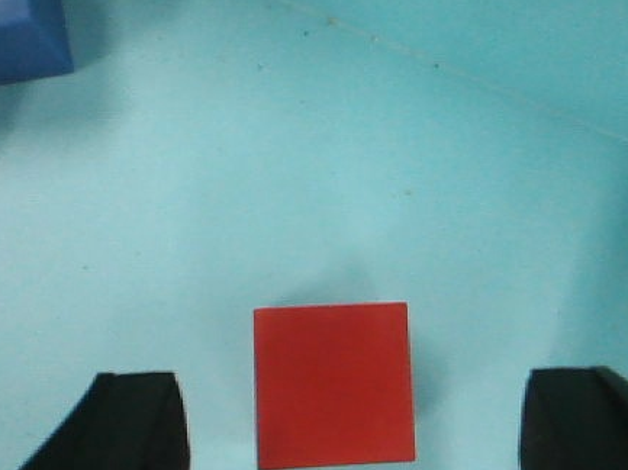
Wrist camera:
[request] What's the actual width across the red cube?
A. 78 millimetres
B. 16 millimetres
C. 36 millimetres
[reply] C
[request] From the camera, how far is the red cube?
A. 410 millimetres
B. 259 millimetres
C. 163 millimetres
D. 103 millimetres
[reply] C
